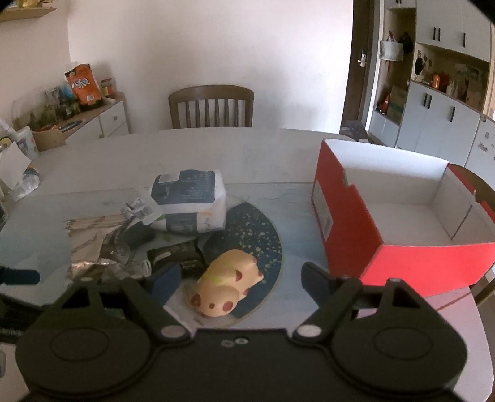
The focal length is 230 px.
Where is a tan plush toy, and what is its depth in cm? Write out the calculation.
Position in the image: (232, 274)
Endpoints: (198, 310), (252, 255)
Size in the image = √((252 − 198)² + (310 − 255)²) = 77 px
True size ≈ 7.2 cm
Depth = focal length × true size / size in the image = 230 × 7.2 / 77 = 21.5 cm
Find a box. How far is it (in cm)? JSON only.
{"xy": [401, 214], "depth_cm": 30.8}
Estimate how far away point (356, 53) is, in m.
1.687
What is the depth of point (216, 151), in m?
0.463
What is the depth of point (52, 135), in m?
0.661
